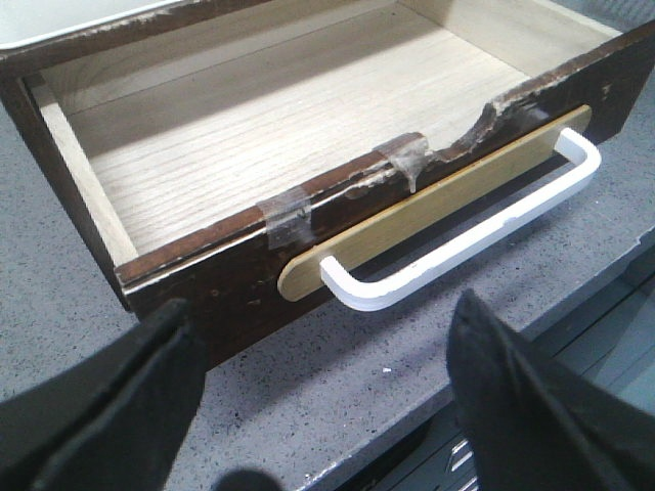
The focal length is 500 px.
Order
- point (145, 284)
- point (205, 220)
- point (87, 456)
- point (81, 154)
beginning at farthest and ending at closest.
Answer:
1. point (205, 220)
2. point (81, 154)
3. point (145, 284)
4. point (87, 456)

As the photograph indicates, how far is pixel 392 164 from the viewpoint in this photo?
0.695 ft

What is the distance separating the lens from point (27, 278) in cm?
42.1

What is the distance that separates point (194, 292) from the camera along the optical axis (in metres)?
0.191

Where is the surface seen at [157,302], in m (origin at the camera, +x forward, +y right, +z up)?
(0.182, -0.062, -0.029)

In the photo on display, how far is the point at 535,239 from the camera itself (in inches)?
16.29

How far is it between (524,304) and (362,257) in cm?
19.3

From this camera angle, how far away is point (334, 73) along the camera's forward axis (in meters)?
0.402

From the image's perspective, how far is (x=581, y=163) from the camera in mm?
270

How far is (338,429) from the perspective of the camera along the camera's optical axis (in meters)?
0.318

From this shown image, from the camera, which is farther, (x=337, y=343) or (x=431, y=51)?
(x=431, y=51)

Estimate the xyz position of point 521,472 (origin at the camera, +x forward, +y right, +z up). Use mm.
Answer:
(83, 32, -41)

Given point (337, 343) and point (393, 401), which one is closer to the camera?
point (393, 401)

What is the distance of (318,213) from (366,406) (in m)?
0.178

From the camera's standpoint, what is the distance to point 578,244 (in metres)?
0.407

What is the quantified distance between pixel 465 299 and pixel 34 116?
0.255 meters

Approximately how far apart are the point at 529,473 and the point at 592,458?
0.017m

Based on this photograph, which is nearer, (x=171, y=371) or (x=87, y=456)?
(x=87, y=456)

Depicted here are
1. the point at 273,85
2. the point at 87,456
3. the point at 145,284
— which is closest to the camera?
the point at 87,456

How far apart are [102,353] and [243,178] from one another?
246mm

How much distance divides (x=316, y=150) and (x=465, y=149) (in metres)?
0.125

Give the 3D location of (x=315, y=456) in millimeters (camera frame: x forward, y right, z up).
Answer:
(308, -8, -143)

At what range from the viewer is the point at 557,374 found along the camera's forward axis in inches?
3.16
